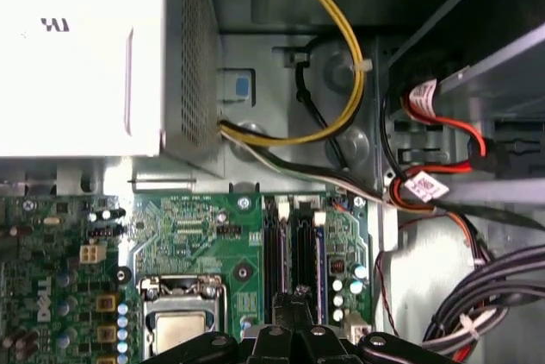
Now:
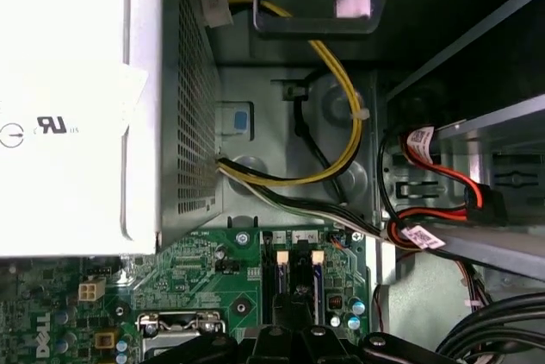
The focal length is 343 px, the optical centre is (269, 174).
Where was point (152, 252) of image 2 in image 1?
[156, 151]
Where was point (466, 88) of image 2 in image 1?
[469, 35]
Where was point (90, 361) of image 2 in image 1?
[91, 326]
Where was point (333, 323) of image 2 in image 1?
[335, 286]
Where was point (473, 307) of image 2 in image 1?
[475, 266]
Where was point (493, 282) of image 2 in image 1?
[496, 240]
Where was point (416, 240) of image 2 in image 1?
[419, 192]
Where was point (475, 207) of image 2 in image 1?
[479, 155]
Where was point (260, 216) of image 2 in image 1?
[262, 182]
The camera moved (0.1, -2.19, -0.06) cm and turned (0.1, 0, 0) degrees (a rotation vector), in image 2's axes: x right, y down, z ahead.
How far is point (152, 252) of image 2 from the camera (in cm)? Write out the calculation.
Match in image 1: (156, 151)
Lens distortion: small
With the camera's turn undone = (156, 151) rotated by (-0.1, 0, 0) degrees = (156, 152)
Parallax in y = 152 − 252 = -100 px
Pixels from centre = 152 − 174 = -22 px
Depth = (focal length × move down − pixels from centre × move ahead) / parallax = (343 × (-2.19) − (-22) × (-0.06)) / (-100) = (-751.17 − 1.32) / (-100) = -752.49 / (-100) = 7.5 cm
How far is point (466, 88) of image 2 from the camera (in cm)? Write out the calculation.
Match in image 1: (469, 35)
Lens distortion: small
With the camera's turn undone = (469, 35) rotated by (-0.1, 0, 0) degrees = (469, 36)
Parallax in y = 36 − 88 = -52 px
Pixels from centre = 36 − 174 = -138 px
Depth = (focal length × move down − pixels from centre × move ahead) / parallax = (343 × (-2.19) − (-138) × (-0.06)) / (-52) = (-751.17 − 8.28) / (-52) = -759.45 / (-52) = 14.6 cm
